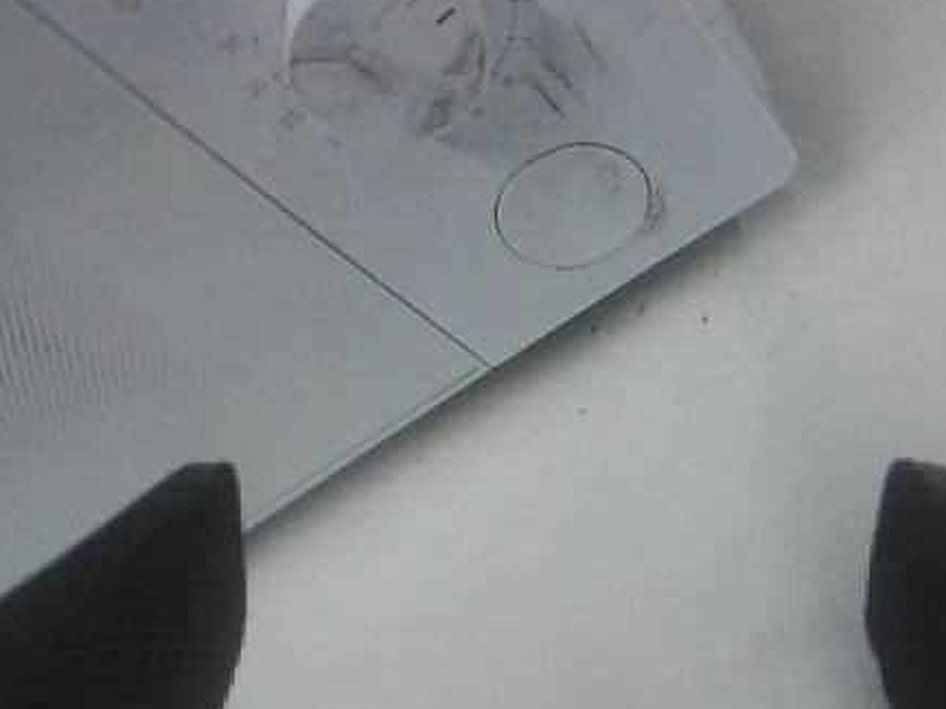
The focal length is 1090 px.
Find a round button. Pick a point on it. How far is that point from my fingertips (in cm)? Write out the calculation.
Where the fingertips would meet: at (557, 540), depth ≈ 12.0 cm
Round button: at (572, 202), depth ≈ 24.7 cm
Ahead = object depth - fingertip depth = 24.7 - 12.0 = 12.7 cm
Right of the fingertips ≈ 0.4 cm
Down from the fingertips ≈ -4.3 cm
Straight-line distance = √(ahead² + right² + down²) = √(12.7² + 0.4² + (-4.3)²) = 13.4 cm
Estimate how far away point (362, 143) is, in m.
0.23
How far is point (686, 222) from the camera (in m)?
0.26
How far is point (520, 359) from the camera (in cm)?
30.4
